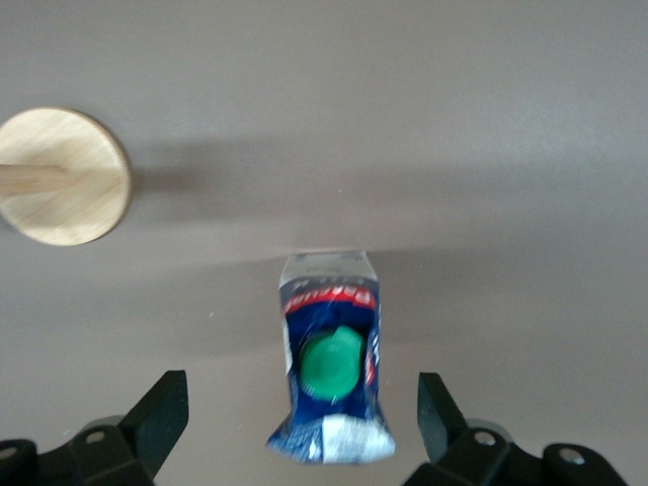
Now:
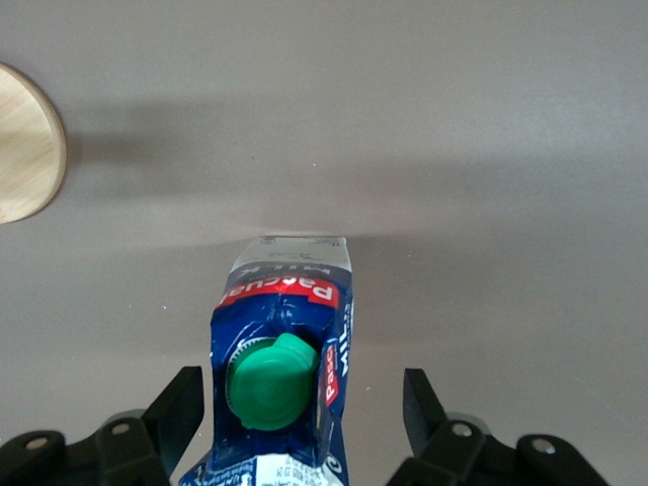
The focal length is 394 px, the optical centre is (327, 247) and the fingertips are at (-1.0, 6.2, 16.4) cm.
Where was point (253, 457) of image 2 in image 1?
[322, 416]
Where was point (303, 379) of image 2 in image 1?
[354, 361]
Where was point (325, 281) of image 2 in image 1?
[363, 290]
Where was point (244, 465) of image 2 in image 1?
[316, 422]
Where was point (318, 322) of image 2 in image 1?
[361, 320]
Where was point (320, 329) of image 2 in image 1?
[363, 325]
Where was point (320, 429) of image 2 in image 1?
[369, 397]
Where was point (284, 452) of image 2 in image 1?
[343, 412]
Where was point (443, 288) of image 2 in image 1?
[451, 293]
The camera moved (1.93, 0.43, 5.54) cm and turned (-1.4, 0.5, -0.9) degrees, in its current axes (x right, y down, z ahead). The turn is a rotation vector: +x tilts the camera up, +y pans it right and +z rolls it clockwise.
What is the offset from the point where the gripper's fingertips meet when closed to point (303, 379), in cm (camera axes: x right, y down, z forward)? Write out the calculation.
In image 1: (354, 361)
Lens distortion: small
Without the rotation = (354, 361) rotated by (1.4, -0.5, 0.9) degrees = (349, 351)
Disparity in x = 349 - 303 = 46 px
Pixels from centre = 349 - 327 = 22 px
Depth = (focal length * move right - pixels from centre * move ahead) / disparity = (394 * 1.93 - 22 * 5.54) / 46 = (760.42 - 121.88) / 46 = 638.54 / 46 = 13.9 cm
Right of the camera = (x - centre x) * depth / focal length = (303 - 327) * 13.9 / 394 = -0.8 cm
Down from the camera = (y - centre y) * depth / focal length = (379 - 247) * 13.9 / 394 = 4.7 cm
Offset = (right, down, depth) - fingertips = (-0.8, 4.7, 13.9) - (-1.0, 6.2, 16.4) = (0.2, -1.5, -2.5) cm
Would the fingertips close on that exact spot? maybe
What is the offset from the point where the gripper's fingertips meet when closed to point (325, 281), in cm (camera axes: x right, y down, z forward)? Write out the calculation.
In image 1: (363, 290)
Lens distortion: small
Without the rotation = (363, 290) rotated by (1.4, -0.5, 0.9) degrees = (359, 281)
Disparity in x = 359 - 325 = 34 px
Pixels from centre = 359 - 327 = 32 px
Depth = (focal length * move right - pixels from centre * move ahead) / disparity = (394 * 1.93 - 32 * 5.54) / 34 = (760.42 - 177.28) / 34 = 583.14 / 34 = 17.2 cm
Right of the camera = (x - centre x) * depth / focal length = (325 - 327) * 17.2 / 394 = -0.1 cm
Down from the camera = (y - centre y) * depth / focal length = (281 - 247) * 17.2 / 394 = 1.5 cm
Offset = (right, down, depth) - fingertips = (-0.1, 1.5, 17.2) - (-1.0, 6.2, 16.4) = (0.9, -4.7, 0.8) cm
Would the fingertips close on that exact spot? no
